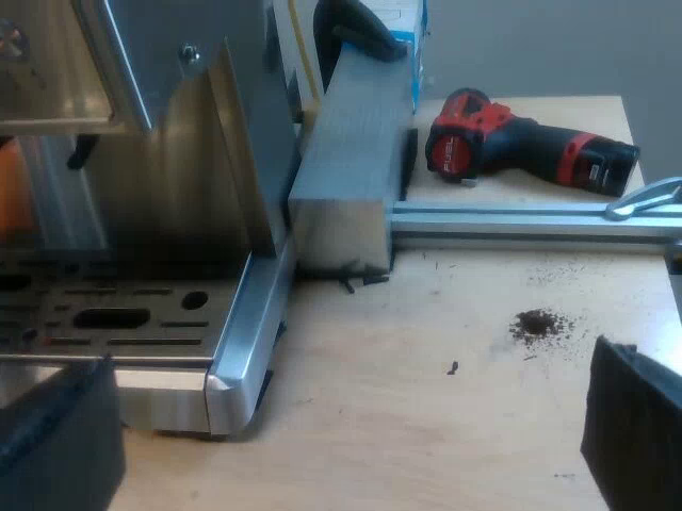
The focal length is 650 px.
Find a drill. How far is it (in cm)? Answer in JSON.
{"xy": [523, 149], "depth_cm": 64.5}
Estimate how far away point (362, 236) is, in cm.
54.5
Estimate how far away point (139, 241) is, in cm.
52.1
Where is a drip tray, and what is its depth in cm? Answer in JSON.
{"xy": [107, 319], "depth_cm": 46.9}
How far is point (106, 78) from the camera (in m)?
0.32
